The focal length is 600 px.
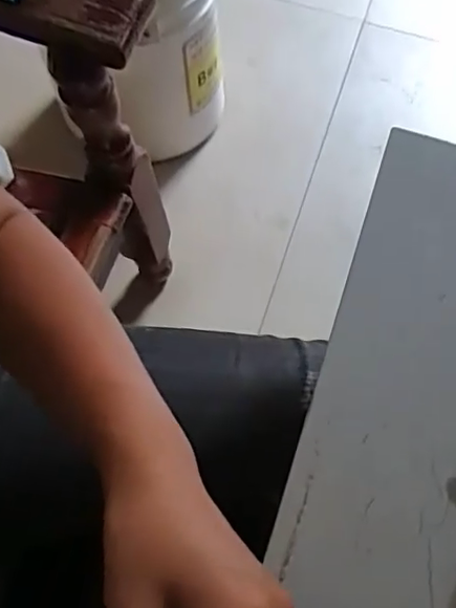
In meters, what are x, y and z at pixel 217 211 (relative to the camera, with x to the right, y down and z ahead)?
(-0.013, -0.154, 1.024)

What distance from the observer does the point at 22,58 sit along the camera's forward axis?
44.56 inches

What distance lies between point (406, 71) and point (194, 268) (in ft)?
2.000

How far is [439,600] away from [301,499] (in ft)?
0.272

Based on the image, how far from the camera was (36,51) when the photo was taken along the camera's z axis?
1100 mm

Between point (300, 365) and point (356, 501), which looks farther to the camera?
point (300, 365)

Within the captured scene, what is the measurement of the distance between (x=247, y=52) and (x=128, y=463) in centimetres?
113.1

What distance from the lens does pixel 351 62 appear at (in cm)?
120.0

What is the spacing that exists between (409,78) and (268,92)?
0.291 m

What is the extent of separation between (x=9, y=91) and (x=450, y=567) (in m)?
1.154

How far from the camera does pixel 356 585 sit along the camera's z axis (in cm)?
28.5

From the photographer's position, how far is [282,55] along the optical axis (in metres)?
1.227

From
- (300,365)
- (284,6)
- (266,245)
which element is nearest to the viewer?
(300,365)

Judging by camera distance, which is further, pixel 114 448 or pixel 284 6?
pixel 284 6

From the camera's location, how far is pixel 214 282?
105.8cm

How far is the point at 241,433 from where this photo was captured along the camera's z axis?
45.5cm

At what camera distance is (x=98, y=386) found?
0.286 metres

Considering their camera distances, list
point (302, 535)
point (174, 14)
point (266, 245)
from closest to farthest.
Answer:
point (302, 535), point (174, 14), point (266, 245)

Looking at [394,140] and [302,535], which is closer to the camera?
[302,535]

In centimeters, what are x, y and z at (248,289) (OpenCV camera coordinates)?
(4.1, -2.4, 105.7)

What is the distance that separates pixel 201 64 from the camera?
0.985 metres

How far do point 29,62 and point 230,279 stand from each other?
1.725ft

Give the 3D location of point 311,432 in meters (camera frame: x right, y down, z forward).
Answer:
(0.046, 0.070, 0.322)
